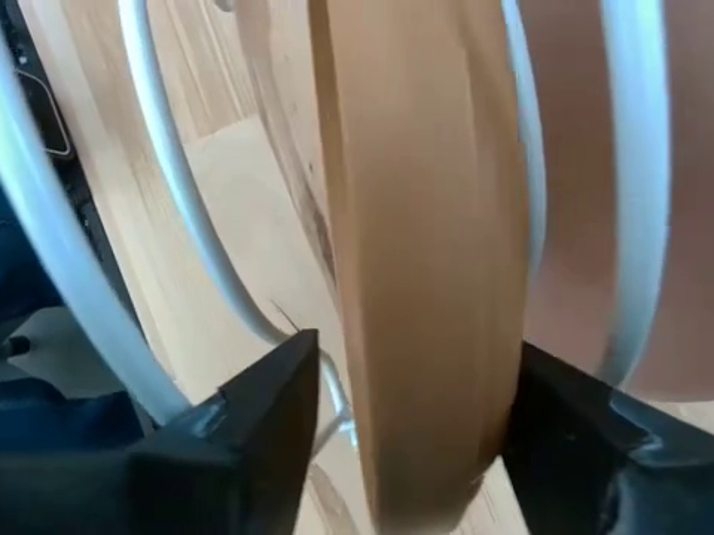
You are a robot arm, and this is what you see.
Estimate the distance from the camera to the surface at (289, 467). Reply in plain English. -> 8cm from the camera.
I'd like the distance from the camera to the surface at (238, 170). Reply in plain English. -> Looks like 24cm.
Less than 2.8cm between the lens and the brown plate at (408, 223)? -> no
